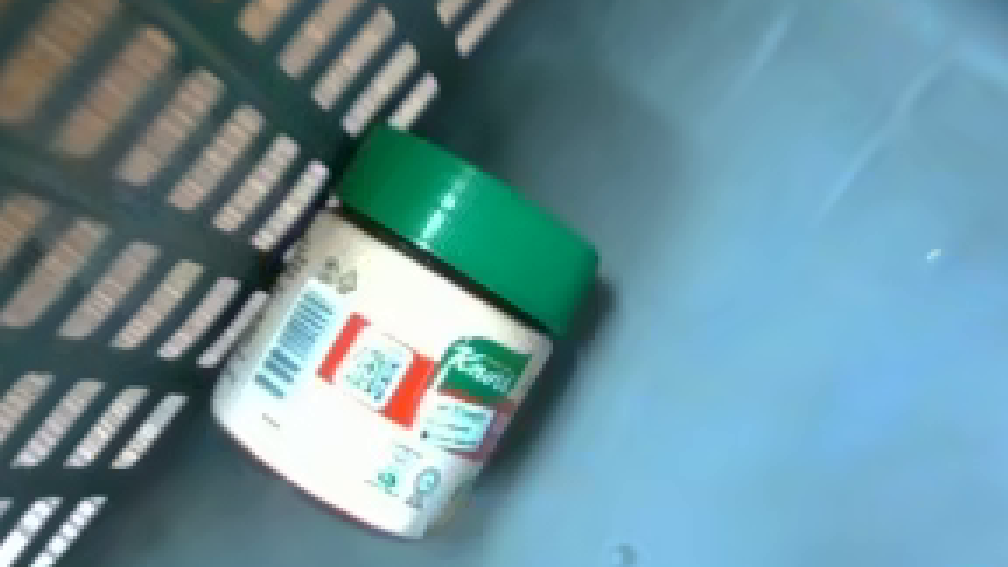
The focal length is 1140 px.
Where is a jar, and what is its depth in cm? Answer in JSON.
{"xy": [383, 369], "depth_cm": 25.1}
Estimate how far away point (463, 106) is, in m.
0.324
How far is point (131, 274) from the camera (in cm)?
24.4
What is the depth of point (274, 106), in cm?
24.7
